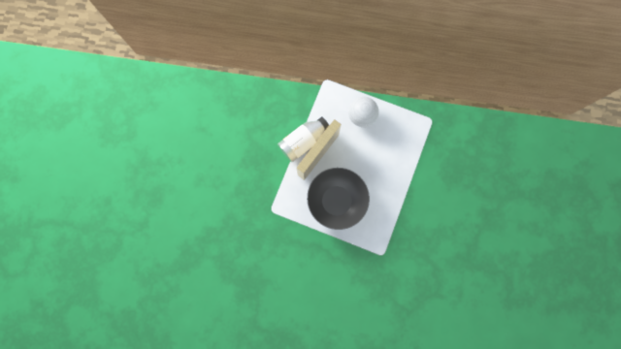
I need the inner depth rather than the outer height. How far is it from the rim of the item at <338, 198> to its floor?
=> about 2 in
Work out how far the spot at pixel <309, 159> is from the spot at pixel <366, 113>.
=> about 6 in
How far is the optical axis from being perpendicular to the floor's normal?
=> about 80°
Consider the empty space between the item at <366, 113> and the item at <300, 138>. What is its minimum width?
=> about 2 in
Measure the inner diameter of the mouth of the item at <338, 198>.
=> about 5 in
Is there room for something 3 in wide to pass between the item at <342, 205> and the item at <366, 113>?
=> yes
